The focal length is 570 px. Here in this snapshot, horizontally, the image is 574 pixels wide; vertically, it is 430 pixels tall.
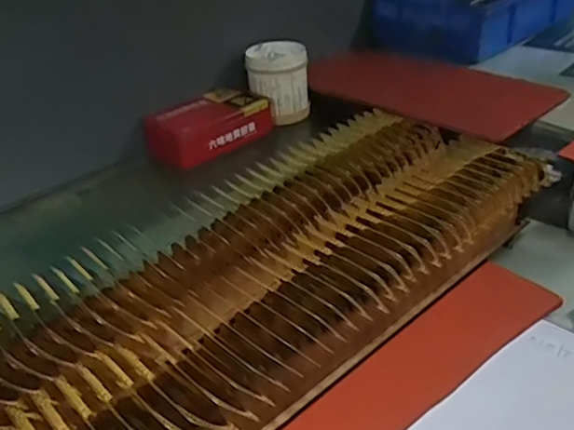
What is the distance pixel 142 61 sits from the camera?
0.799m

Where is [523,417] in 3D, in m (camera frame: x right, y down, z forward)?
(0.169, 0.145, 0.404)

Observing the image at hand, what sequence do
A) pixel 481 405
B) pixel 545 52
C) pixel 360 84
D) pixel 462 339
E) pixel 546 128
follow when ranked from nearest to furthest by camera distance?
pixel 481 405
pixel 462 339
pixel 546 128
pixel 545 52
pixel 360 84

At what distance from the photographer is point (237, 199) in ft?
2.254

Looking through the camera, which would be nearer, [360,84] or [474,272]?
[474,272]

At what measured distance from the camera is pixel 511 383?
1.408 feet

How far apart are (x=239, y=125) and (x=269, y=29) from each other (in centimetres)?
50.7

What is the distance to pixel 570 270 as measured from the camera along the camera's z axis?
548 mm

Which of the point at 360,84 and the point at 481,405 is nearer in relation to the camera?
the point at 481,405

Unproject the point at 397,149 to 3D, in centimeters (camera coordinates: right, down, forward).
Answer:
(11.0, -6.6, 56.6)

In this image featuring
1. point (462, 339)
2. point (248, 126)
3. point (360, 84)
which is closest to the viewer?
point (462, 339)

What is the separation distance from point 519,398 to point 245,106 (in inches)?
22.45

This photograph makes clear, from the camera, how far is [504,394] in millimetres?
422

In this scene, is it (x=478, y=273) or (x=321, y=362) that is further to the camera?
(x=478, y=273)

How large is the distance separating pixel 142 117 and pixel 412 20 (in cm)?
51.1

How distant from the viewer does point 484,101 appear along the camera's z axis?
994mm

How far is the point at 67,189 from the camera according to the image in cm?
75.2

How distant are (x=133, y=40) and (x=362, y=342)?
553 mm

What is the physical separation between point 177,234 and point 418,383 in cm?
31.9

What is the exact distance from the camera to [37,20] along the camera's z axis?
2.541 feet

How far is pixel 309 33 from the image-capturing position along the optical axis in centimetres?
120.1

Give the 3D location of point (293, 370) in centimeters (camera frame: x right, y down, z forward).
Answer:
(0.5, 12.1, 43.7)

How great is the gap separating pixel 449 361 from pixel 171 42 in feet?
1.790
